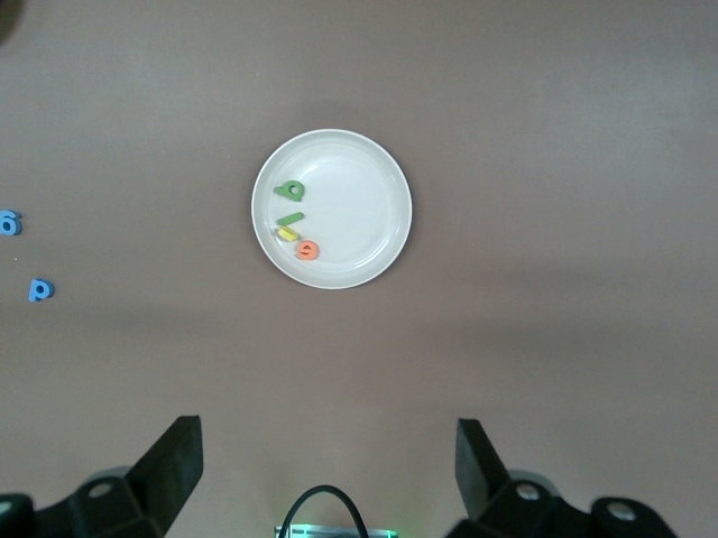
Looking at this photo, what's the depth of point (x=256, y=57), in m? 0.52 m
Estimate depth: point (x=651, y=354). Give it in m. 0.60 m
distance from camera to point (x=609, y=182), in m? 0.55 m
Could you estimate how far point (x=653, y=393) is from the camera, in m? 0.62 m
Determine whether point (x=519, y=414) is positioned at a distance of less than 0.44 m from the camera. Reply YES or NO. NO
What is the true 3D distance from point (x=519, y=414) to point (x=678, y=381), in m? 0.23 m
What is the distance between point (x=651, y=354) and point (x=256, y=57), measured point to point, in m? 0.66 m
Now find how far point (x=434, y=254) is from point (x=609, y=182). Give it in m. 0.24 m
